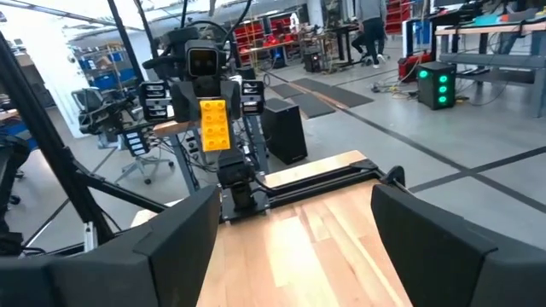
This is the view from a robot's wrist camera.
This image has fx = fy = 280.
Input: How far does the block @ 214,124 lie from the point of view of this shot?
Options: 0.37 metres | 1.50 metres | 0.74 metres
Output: 0.37 metres
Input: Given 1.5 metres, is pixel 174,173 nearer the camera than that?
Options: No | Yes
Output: No
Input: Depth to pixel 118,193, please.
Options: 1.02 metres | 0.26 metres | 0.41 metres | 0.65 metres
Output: 0.65 metres
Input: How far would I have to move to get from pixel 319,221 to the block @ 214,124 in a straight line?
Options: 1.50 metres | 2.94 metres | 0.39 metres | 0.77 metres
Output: 0.39 metres
